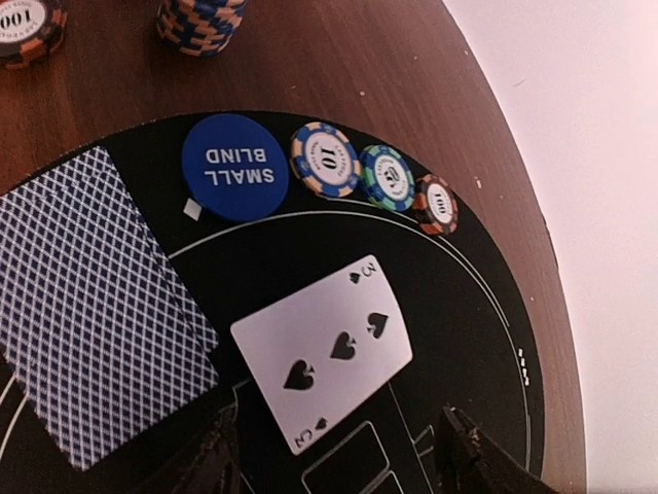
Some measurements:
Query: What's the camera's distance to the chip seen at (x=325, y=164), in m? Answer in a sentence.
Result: The range from the camera to the chip seen at (x=325, y=164) is 0.165 m.
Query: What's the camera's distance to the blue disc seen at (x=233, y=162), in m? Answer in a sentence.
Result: The range from the camera to the blue disc seen at (x=233, y=162) is 0.136 m.
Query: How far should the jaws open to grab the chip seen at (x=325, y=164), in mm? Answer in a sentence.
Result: To fit around the chip seen at (x=325, y=164), the fingers should spread 40 mm.
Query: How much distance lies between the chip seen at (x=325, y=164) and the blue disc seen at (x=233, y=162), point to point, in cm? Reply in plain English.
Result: Straight-line distance, the chip seen at (x=325, y=164) to the blue disc seen at (x=233, y=162): 4.7 cm.
